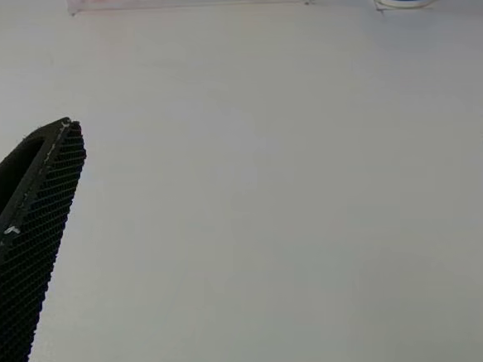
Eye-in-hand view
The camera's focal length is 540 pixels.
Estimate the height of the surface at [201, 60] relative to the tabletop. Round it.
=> 0 cm
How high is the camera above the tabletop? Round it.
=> 21 cm
